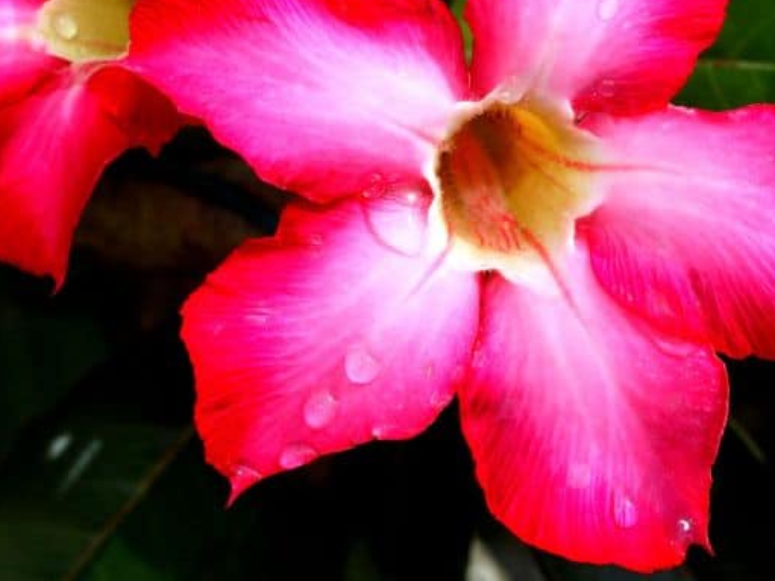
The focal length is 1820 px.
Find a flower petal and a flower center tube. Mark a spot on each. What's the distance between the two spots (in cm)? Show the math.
Flower petal: pixel (298, 62), depth ~ 14.1 cm
Flower center tube: pixel (516, 184), depth ~ 16.0 cm
Difference in the image plane ~ 2.1 cm
Depth difference = 16.0 - 14.1 = 1.9 cm
Distance = sqrt(difference in the image plane**2 + depth difference**2) = sqrt(2.1**2 + 1.9**2) = 2.8 cm
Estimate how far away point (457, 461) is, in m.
0.197
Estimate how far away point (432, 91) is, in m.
0.147
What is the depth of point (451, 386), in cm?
14.5
